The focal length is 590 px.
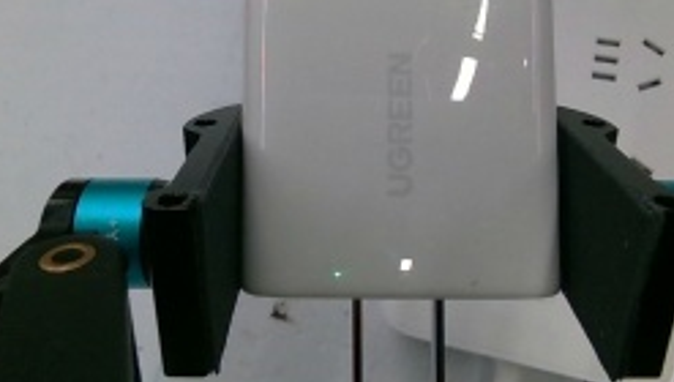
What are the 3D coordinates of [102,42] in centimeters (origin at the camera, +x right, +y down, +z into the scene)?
(-10.8, -6.9, 26.9)

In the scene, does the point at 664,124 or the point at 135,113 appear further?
the point at 135,113

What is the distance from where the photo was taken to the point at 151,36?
26.4cm

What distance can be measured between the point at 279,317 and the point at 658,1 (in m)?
0.174

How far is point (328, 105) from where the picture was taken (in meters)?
0.078

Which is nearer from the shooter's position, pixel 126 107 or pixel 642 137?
pixel 642 137

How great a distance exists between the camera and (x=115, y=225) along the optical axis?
8.1cm

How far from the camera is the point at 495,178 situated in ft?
0.254

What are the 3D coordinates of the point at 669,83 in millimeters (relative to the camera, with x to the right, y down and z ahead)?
(108, -35, 189)

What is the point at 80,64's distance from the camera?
0.268 m

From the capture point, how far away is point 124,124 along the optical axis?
25.6 cm

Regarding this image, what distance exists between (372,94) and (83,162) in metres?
0.211

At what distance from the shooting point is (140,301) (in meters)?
0.237

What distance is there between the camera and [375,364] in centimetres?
21.3

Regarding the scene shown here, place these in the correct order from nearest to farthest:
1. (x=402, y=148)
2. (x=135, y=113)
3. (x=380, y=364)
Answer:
1. (x=402, y=148)
2. (x=380, y=364)
3. (x=135, y=113)

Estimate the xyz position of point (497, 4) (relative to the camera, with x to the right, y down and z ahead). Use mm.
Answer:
(21, -25, 77)

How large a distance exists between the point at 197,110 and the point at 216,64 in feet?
0.073

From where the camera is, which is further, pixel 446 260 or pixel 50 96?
pixel 50 96

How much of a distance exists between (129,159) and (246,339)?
91mm

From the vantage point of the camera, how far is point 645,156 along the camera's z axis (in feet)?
0.607

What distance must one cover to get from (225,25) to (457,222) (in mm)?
207

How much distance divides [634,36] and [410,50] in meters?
0.152

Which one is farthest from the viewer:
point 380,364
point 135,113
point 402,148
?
point 135,113
